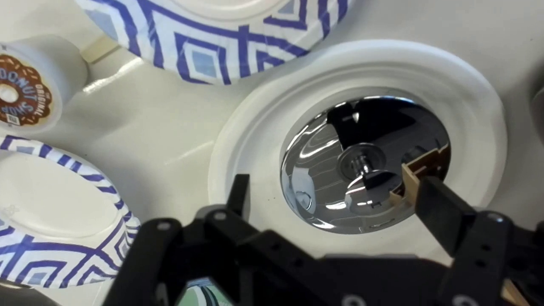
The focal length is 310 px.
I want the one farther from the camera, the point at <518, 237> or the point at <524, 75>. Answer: the point at <524, 75>
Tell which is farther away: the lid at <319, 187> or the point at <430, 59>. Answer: the lid at <319, 187>
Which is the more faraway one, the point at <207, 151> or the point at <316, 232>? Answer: the point at <316, 232>
